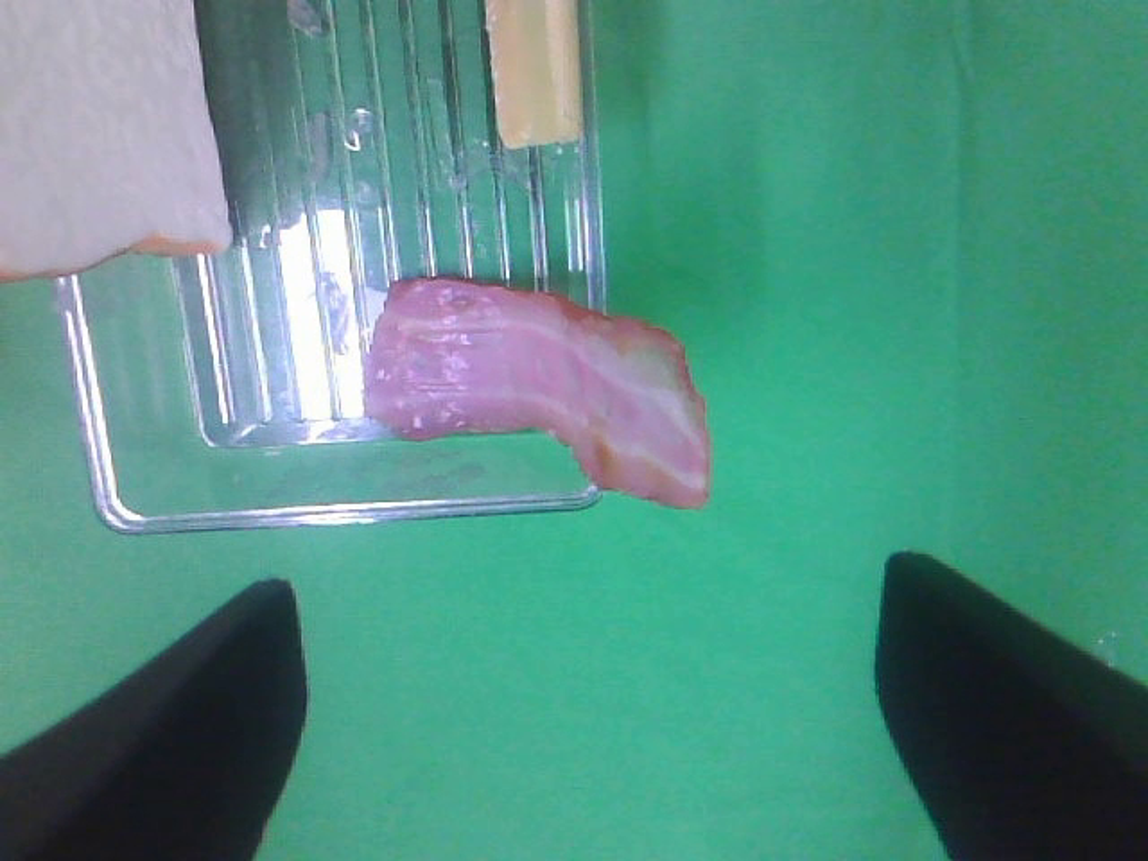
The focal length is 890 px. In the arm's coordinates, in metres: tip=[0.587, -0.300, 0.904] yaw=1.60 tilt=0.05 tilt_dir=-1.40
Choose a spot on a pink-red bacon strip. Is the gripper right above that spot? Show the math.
Pink-red bacon strip: at (472, 357)
Going straight down, the gripper lands at: (585, 376)
Gap right in the image ~ -0.033 m
Gap up in the image ~ -0.010 m (measured in the arm's xy plane; from this camera angle, the point appears above the landing spot)
Image right, in the arm's axes = (cos(yaw), sin(yaw)) = (cos(1.60), sin(1.60)) = (-0.029, 1.000)
Image up, in the arm's axes = (-sin(yaw), cos(yaw)) = (-1.000, -0.029)
Move = gap right * image right + gap up * image up = -0.033 * (-0.029, 1.000) + (-0.010) * (-1.000, -0.029) = (0.011, -0.033) m
Goal = tip + move = (0.587, -0.300) + (0.011, -0.033) = (0.598, -0.333) m
Distance to move = sqrt(0.011**2 + (-0.033)**2) = 0.035 m
Lined up (within 0.02 m)? 0.035 >= 0.02, so no
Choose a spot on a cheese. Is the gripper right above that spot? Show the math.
Cheese: at (535, 58)
Going straight down, the gripper lands at: (585, 376)
Gap right in the image ~ -0.015 m
Gap up in the image ~ 0.070 m
Image right, in the arm's axes = (cos(yaw), sin(yaw)) = (cos(1.60), sin(1.60)) = (-0.029, 1.000)
Image up, in the arm's axes = (-sin(yaw), cos(yaw)) = (-1.000, -0.029)
Move = gap right * image right + gap up * image up = -0.015 * (-0.029, 1.000) + 0.070 * (-1.000, -0.029) = (-0.070, -0.017) m
Goal = tip + move = (0.587, -0.300) + (-0.070, -0.017) = (0.517, -0.317) m
Distance to move = sqrt((-0.070)**2 + (-0.017)**2) = 0.072 m
Lined up (within 0.02 m)? 0.072 >= 0.02, so no
